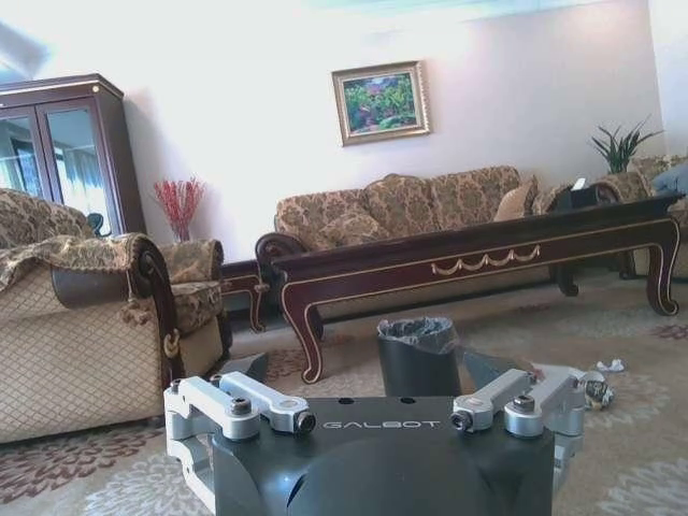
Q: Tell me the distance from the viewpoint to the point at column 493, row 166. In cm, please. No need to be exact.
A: 382 centimetres, roughly.
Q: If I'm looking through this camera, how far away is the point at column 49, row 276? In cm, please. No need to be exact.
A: 127 centimetres from the camera.
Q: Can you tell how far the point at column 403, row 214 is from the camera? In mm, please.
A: Approximately 3454 millimetres.
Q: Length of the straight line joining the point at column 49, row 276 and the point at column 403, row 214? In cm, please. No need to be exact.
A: roughly 261 centimetres
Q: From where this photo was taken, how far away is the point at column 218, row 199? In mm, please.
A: I'd say 3675 millimetres.
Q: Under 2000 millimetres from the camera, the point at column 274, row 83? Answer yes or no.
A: no
